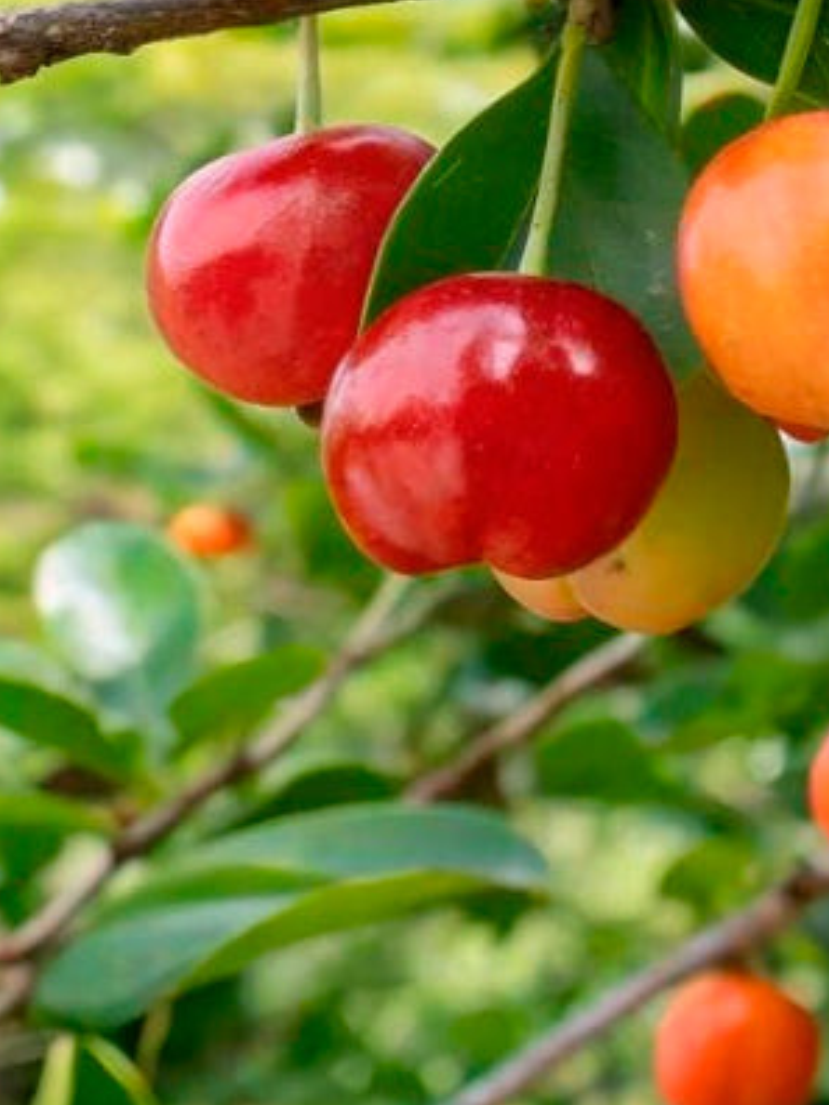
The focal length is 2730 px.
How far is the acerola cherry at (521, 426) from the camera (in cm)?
16.4
